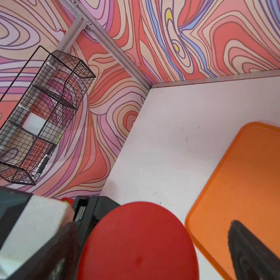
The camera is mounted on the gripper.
Would the hand remain short of the orange tray @ [274, 187] following a 100 mm forward move along its axis?
1: Yes
2: No
Answer: 1: Yes
Is the orange tray @ [274, 187] found on the right side of the jaws from the camera's view?
1: No
2: Yes
Answer: 2: Yes
